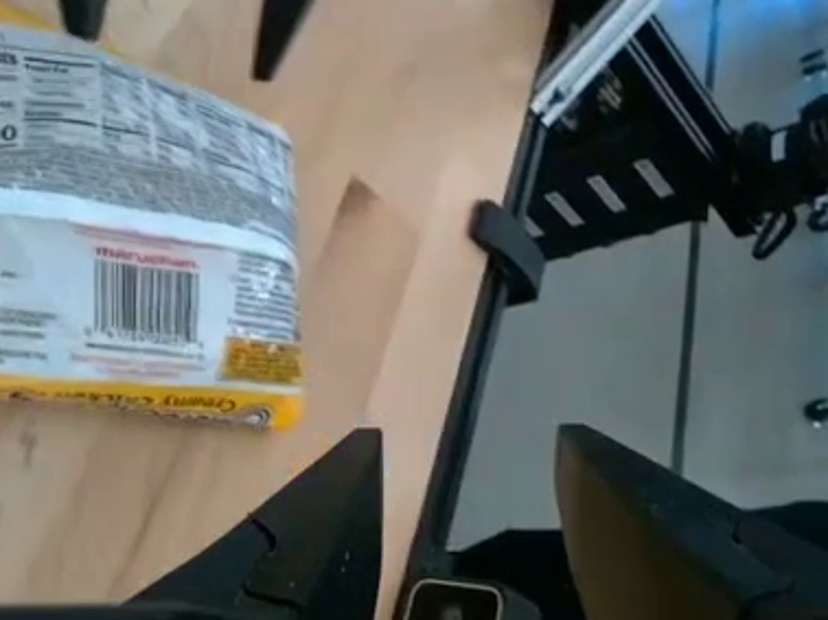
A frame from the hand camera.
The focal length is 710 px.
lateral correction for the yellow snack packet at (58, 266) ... left
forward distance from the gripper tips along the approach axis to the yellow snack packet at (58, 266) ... 0.084m
